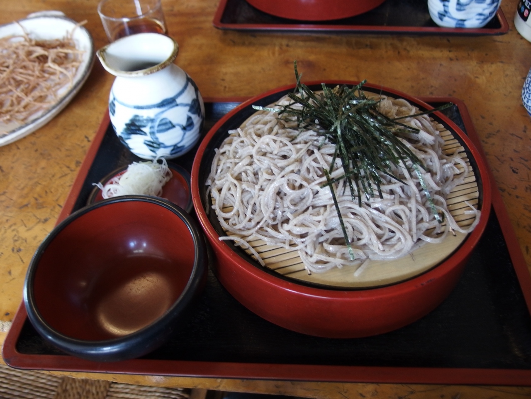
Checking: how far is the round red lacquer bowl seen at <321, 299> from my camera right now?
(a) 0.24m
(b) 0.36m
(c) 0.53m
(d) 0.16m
(b) 0.36m
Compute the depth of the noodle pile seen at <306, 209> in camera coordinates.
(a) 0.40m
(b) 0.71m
(a) 0.40m
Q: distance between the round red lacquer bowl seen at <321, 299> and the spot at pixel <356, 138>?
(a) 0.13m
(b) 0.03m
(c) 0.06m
(a) 0.13m
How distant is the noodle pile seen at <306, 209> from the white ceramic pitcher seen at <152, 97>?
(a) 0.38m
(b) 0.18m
(b) 0.18m
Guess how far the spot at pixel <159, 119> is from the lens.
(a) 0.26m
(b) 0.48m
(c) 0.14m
(b) 0.48m
